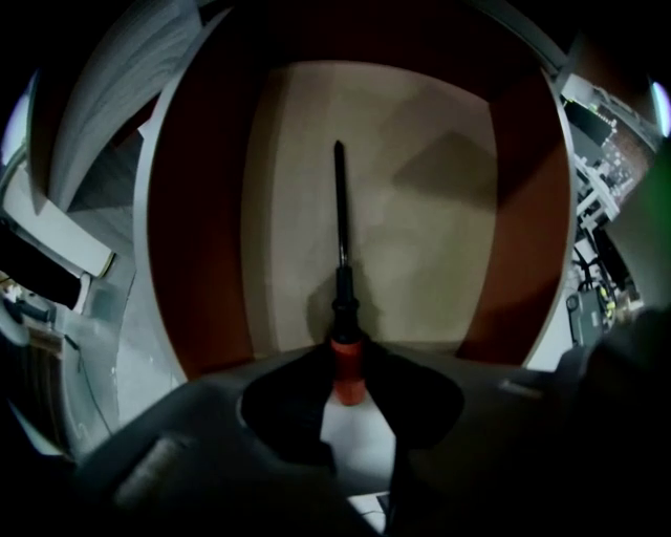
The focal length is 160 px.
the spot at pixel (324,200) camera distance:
8.9 centimeters
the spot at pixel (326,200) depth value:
8.9 centimeters
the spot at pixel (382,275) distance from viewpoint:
9.9 centimeters
